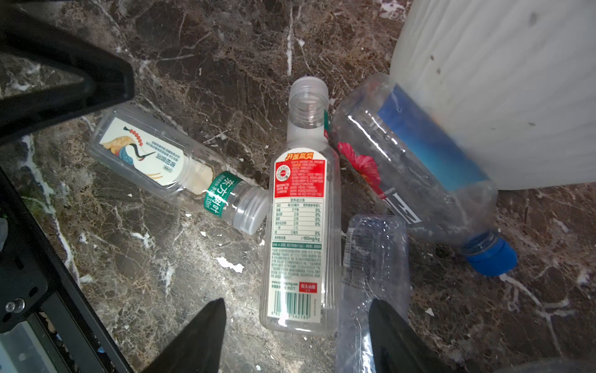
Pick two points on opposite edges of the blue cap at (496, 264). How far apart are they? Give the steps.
Physical span ~ 2.2 cm
Edge pixels: (487, 249), (502, 274)
Span in pixels = sqrt((502 - 487)**2 + (274 - 249)**2) = 29 px
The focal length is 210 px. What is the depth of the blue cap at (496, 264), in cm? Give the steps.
Distance from the camera = focal length * physical span / span in pixels = 210 * 2.2 / 29 = 15.9 cm
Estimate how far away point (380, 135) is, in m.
0.167
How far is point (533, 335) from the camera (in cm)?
19.3
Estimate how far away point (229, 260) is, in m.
0.220
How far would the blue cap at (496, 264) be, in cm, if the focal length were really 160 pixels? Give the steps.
Distance from the camera = focal length * physical span / span in pixels = 160 * 2.2 / 29 = 12.1 cm
